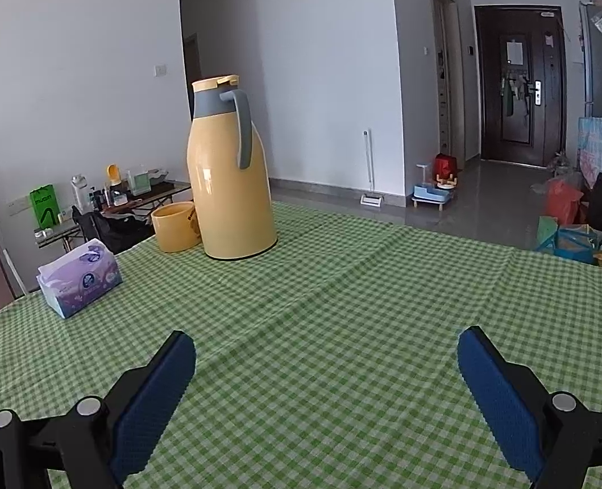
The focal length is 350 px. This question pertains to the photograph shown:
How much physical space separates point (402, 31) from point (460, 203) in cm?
157.1

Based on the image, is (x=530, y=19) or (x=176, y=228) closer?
(x=176, y=228)

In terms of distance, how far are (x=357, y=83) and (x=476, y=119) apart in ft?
7.521

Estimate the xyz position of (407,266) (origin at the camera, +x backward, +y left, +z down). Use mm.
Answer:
(-514, -161, 34)

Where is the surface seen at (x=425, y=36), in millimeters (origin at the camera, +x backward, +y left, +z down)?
(-2650, -1112, -1910)

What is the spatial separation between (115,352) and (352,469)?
32.8cm

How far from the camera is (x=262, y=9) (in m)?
3.083

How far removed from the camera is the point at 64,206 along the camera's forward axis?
6.964ft

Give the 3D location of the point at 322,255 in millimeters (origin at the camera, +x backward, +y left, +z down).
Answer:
(-575, -34, 18)

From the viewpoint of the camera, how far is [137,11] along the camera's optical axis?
2.116 meters

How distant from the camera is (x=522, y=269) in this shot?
1.479ft

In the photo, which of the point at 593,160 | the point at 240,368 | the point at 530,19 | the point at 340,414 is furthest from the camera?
the point at 530,19

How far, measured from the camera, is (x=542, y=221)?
198.3 cm

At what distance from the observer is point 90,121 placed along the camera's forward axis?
6.996ft

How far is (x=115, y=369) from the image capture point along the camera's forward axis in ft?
1.200

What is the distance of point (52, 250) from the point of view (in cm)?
209.4

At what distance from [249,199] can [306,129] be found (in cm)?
296.4

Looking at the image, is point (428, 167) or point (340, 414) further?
point (428, 167)

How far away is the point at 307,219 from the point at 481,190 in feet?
9.944

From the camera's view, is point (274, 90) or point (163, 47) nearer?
point (163, 47)

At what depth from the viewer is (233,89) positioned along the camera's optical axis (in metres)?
0.535

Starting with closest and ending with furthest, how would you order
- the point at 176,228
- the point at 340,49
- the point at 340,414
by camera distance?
the point at 340,414 < the point at 176,228 < the point at 340,49

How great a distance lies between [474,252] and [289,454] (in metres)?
0.428
